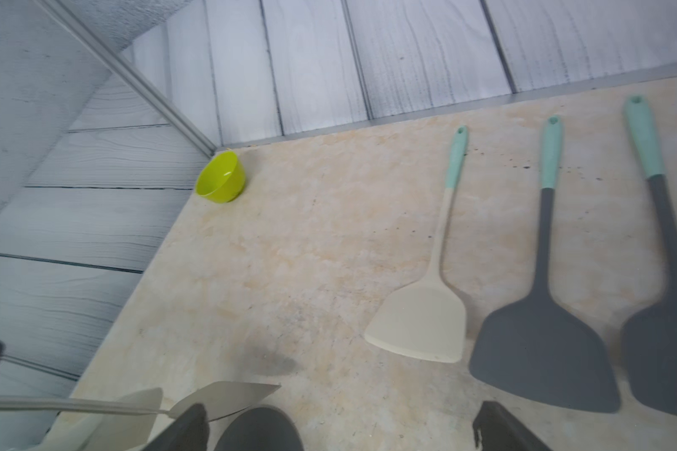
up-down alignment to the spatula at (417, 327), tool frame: 9.9 cm down
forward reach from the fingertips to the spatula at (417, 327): 15.2 cm
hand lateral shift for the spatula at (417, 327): 6.7 cm right
